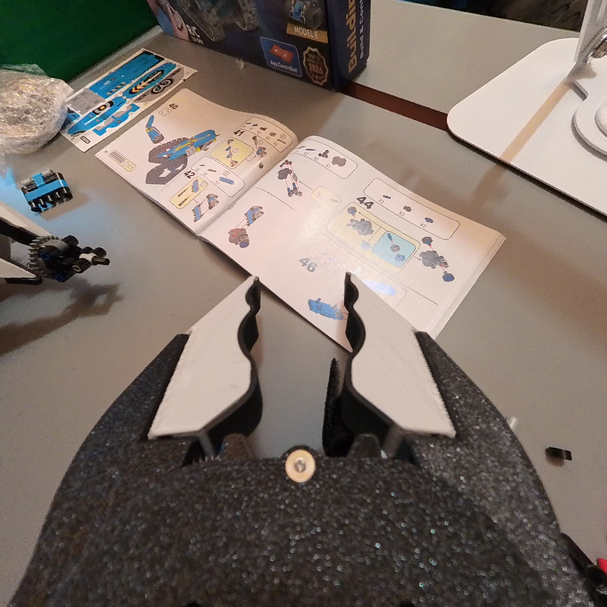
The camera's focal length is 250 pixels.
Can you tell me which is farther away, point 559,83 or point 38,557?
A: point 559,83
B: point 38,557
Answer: A
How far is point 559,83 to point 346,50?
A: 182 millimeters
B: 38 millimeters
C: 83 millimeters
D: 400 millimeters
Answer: A
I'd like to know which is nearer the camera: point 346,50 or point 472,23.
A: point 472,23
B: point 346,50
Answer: B
